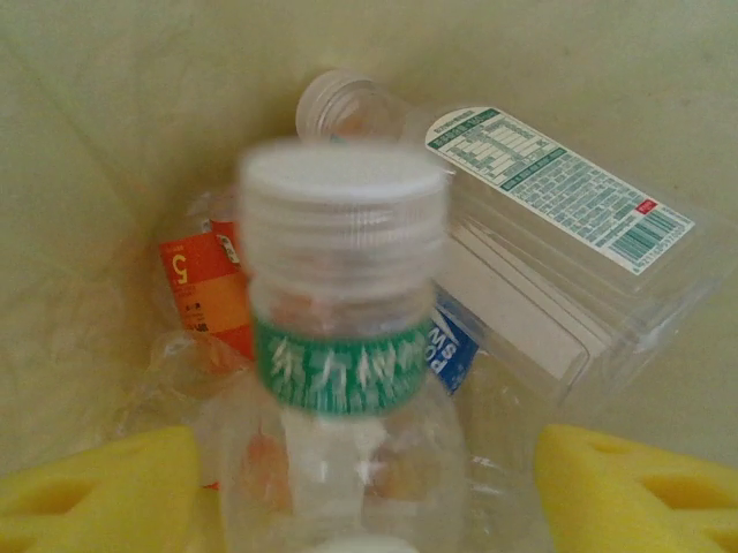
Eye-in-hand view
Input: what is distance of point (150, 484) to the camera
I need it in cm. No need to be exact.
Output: About 7 centimeters
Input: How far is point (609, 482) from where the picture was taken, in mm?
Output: About 67 millimeters
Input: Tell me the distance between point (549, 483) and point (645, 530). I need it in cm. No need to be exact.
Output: About 3 centimeters
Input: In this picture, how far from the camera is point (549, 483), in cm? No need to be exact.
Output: About 9 centimeters
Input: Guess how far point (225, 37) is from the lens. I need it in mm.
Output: About 136 millimeters
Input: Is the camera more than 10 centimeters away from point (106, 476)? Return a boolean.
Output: False
